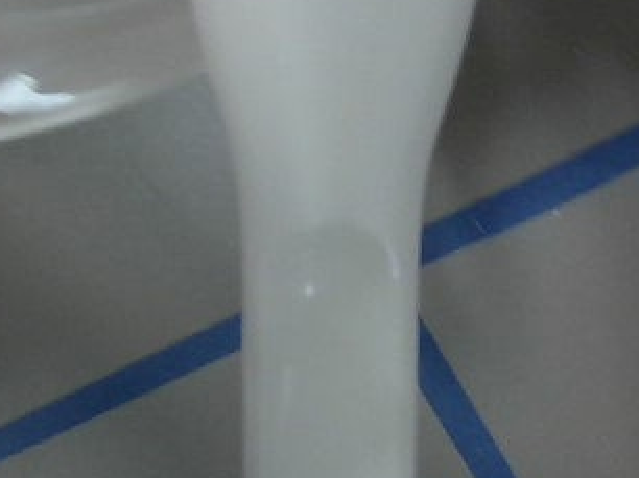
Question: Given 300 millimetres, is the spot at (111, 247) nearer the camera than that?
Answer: Yes

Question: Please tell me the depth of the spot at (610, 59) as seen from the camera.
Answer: Around 215 millimetres

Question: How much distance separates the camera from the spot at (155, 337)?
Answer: Around 252 millimetres

